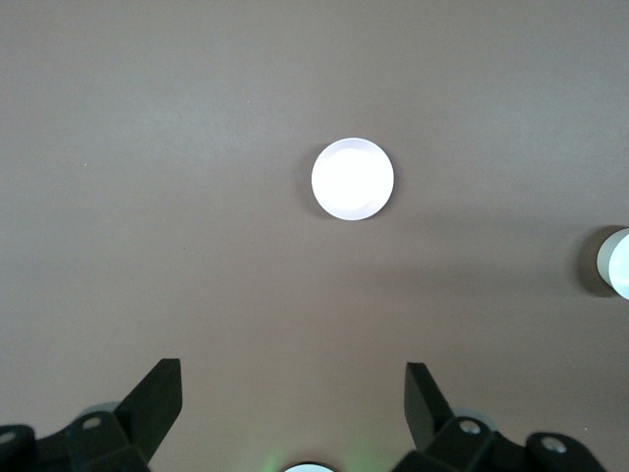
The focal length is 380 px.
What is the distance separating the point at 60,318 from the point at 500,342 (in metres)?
0.761

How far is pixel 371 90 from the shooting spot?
22.62 inches

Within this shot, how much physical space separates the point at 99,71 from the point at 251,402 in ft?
1.970

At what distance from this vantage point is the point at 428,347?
0.644 metres

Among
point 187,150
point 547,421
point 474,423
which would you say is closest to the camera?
point 474,423

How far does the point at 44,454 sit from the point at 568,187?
0.686 meters

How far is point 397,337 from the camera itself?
643 millimetres

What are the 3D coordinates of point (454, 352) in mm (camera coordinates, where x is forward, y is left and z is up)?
(643, -232, -190)

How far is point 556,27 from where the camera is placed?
21.51 inches

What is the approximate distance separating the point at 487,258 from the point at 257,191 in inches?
15.18

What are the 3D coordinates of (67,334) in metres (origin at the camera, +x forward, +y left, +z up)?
(0.669, 0.443, -0.167)

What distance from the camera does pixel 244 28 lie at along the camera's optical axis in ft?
1.850

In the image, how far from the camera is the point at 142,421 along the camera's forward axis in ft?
0.389

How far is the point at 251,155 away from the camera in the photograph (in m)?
0.599

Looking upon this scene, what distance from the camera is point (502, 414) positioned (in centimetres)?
65.8

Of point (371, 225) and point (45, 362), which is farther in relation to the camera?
point (45, 362)

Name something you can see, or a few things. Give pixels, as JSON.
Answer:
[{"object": "white bowl", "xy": [616, 264]}]

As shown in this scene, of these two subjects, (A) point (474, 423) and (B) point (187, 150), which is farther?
(B) point (187, 150)
